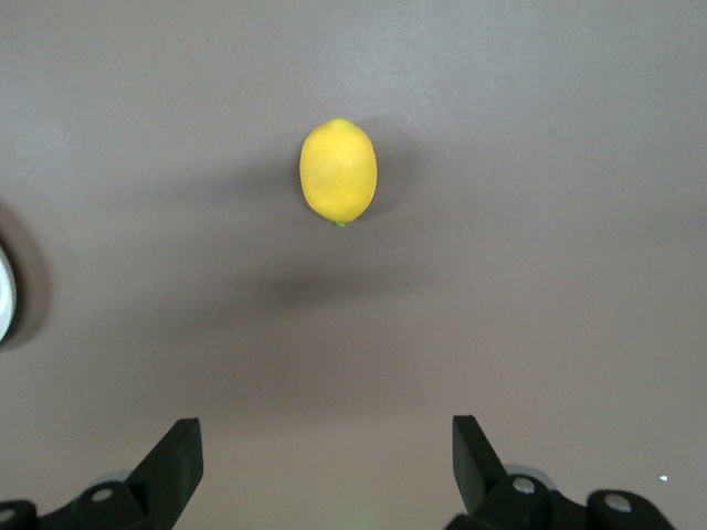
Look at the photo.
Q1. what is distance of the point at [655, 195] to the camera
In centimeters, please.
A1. 38.4

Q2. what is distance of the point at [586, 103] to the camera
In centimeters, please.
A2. 36.0

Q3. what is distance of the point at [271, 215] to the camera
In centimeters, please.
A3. 40.6

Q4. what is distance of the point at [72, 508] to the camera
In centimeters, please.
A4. 9.9

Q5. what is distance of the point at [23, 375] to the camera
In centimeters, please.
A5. 47.6

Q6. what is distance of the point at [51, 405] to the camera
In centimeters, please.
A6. 48.8

